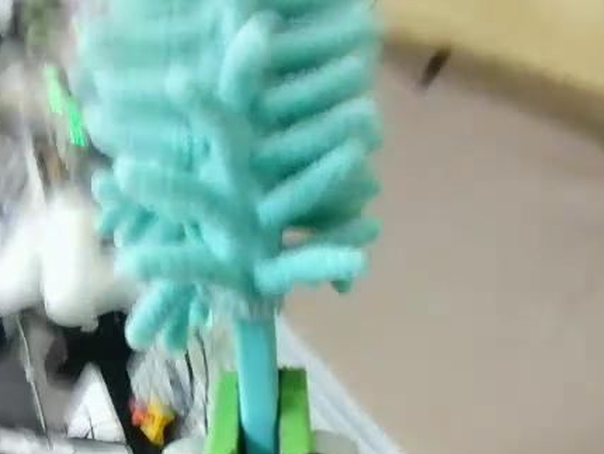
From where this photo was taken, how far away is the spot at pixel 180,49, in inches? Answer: 4
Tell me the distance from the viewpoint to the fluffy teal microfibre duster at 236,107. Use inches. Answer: 4
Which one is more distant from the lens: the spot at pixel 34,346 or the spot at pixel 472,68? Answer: spot at pixel 34,346
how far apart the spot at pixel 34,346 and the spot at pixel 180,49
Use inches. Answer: 184
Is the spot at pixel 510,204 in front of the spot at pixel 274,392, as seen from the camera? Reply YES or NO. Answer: NO.
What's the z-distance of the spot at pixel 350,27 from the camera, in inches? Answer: 4
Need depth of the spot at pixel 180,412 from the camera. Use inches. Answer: 43
